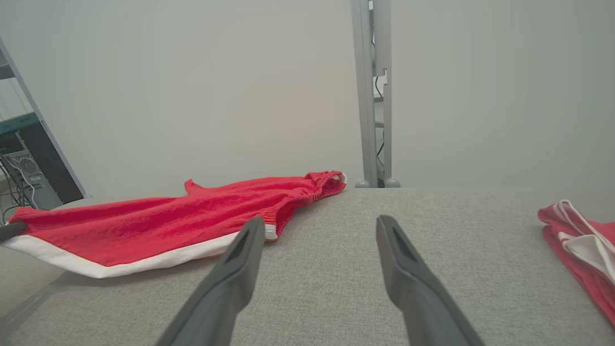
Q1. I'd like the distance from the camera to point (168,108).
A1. I'd estimate 756 mm.

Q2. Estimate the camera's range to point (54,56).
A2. Maybe 747 mm.

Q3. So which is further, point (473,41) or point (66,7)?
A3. The farther one is point (66,7).

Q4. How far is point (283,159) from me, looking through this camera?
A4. Maybe 730 mm.

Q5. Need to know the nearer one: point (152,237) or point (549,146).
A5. The closer one is point (152,237).

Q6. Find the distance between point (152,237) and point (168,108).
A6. Just about 535 mm.

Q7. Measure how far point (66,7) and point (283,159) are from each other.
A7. roughly 633 mm

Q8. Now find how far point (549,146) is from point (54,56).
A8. Around 1212 mm, point to point.

